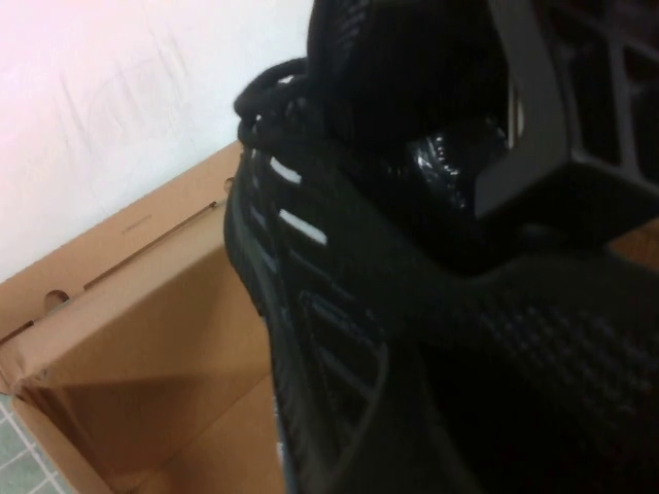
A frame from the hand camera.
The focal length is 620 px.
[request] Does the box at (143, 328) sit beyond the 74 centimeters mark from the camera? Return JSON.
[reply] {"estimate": false}
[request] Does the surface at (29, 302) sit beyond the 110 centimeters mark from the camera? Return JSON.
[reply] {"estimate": false}
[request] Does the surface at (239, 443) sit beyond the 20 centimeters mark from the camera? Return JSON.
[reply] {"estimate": true}
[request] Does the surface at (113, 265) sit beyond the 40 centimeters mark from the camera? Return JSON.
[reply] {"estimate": true}
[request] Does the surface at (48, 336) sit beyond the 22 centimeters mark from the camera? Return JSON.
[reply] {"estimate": true}
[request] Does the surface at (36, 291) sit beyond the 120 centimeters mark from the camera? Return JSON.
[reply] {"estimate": false}
